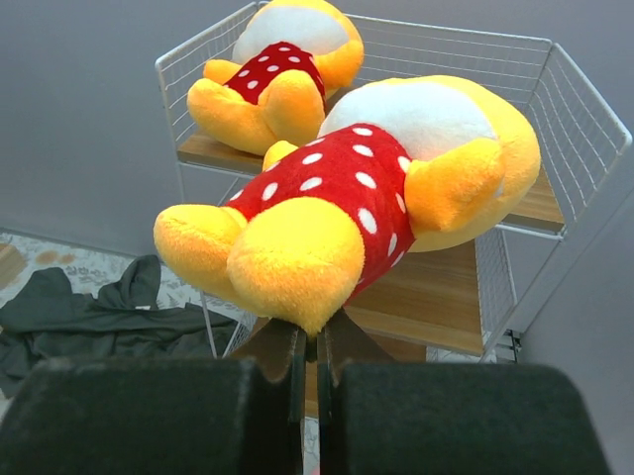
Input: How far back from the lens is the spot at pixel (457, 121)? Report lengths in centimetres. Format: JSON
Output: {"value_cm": 15.2}
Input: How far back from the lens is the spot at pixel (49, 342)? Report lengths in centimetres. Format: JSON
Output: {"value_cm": 58.5}
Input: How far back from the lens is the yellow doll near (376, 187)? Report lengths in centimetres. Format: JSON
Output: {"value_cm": 13.2}
